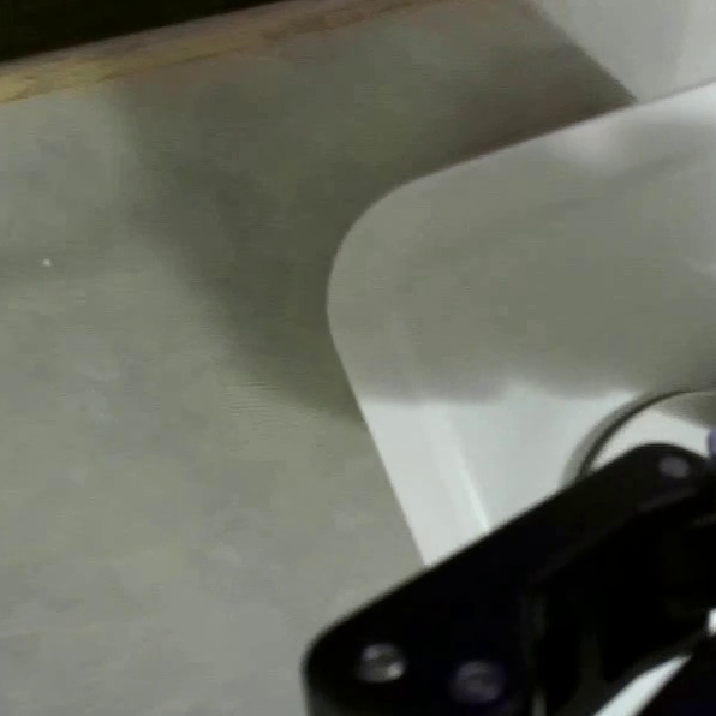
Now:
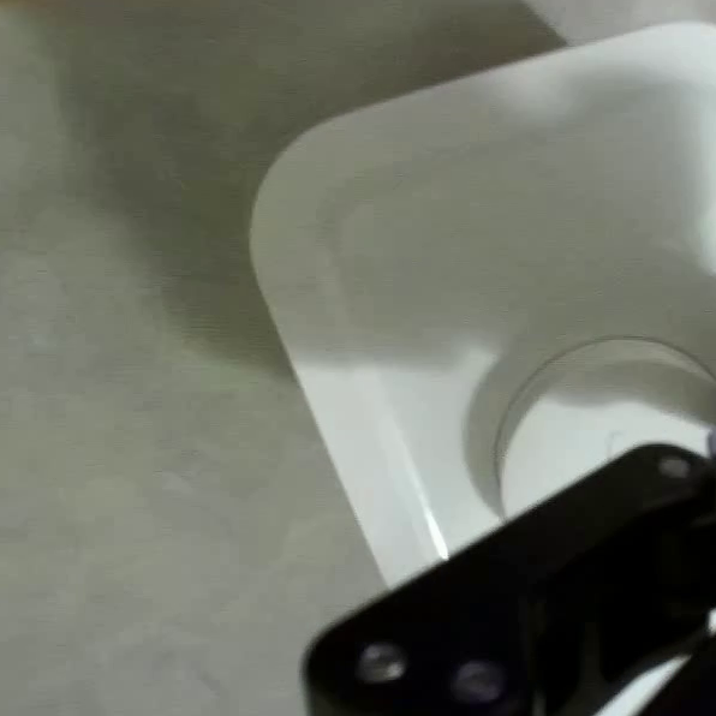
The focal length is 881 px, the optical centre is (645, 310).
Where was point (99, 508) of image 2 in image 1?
[151, 577]
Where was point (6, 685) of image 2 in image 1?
out of view
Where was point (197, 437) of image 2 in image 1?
[248, 506]
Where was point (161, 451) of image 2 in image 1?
[213, 519]
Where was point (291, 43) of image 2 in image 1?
[342, 119]
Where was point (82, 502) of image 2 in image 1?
[135, 571]
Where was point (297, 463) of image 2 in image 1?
[345, 530]
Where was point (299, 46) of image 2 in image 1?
[350, 121]
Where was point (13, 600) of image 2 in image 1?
[67, 668]
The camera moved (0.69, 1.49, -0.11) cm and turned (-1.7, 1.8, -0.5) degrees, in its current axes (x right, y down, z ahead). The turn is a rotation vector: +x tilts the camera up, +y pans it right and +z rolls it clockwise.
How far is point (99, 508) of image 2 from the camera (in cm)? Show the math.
Same point in image 1: (151, 577)
Lens distortion: small
With the camera's turn undone = (151, 577) rotated by (1.7, -1.8, 0.5) degrees = (116, 549)
Parallax in y = 549 - 508 = 41 px
Pixels from centre = 549 - 310 = 239 px
Depth = (focal length * move down - pixels from centre * move ahead) / parallax = (881 * 1.49 - 239 * (-0.11)) / 41 = (1312.69 - (-26.29)) / 41 = 1338.98 / 41 = 32.7 cm
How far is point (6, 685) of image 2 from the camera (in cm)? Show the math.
Same point in image 1: out of view, so can't triangulate
Depth by eye: about 33.9 cm
